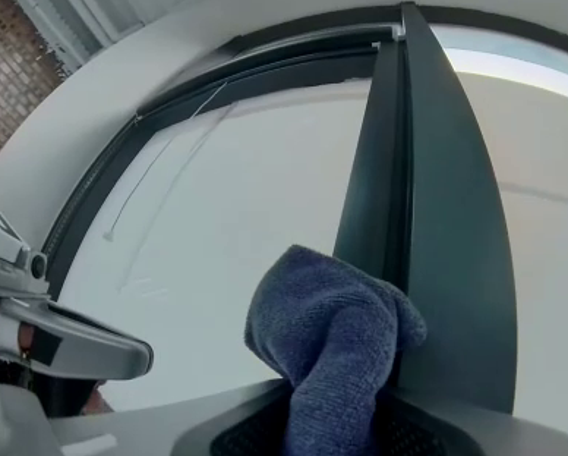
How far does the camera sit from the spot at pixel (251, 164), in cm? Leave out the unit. 39.2
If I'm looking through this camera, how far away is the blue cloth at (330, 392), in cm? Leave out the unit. 6.4
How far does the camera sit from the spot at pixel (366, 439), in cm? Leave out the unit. 5.5
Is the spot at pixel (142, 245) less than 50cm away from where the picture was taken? yes
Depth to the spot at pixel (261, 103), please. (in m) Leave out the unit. 0.547
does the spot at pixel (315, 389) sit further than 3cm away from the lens yes
